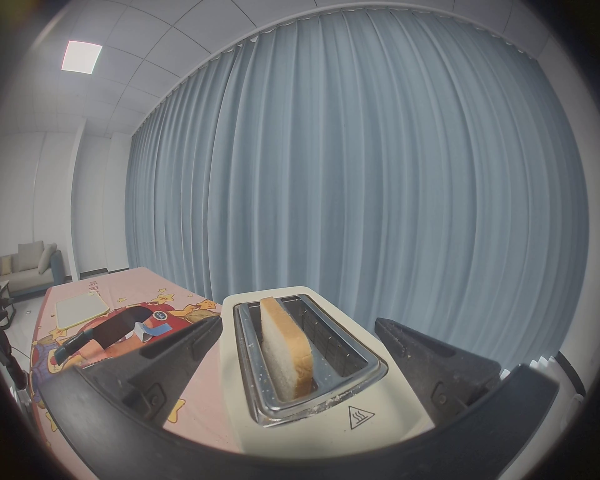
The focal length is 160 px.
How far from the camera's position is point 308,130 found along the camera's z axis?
75.0cm

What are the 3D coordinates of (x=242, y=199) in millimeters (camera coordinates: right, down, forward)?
(-355, -252, 960)

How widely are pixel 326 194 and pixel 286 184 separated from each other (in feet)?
0.719

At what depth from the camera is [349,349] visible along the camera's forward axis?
11.5cm

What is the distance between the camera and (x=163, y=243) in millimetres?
1475

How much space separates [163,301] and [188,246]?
98.8 cm

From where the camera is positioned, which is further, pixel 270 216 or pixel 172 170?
pixel 172 170

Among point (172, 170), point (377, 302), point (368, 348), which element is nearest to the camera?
point (368, 348)

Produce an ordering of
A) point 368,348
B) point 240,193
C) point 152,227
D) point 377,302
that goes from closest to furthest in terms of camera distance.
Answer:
point 368,348
point 377,302
point 240,193
point 152,227

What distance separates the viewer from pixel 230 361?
0.098 meters

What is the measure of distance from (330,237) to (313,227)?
0.095 m

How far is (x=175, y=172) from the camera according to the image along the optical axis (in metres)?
1.253

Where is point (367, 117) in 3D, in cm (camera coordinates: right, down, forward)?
(30.2, -55.6, 59.5)

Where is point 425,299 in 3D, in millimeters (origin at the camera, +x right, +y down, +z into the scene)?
(624, 299, 661)

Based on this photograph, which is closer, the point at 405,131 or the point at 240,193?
the point at 405,131

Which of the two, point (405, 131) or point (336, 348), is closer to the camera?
point (336, 348)

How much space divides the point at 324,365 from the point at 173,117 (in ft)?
7.877

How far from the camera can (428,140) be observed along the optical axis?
55.4 centimetres

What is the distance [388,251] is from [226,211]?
3.278ft

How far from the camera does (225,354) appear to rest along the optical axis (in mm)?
105

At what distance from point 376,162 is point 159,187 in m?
2.071

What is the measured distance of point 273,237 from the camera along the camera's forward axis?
0.890 metres

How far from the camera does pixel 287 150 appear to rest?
0.771 meters
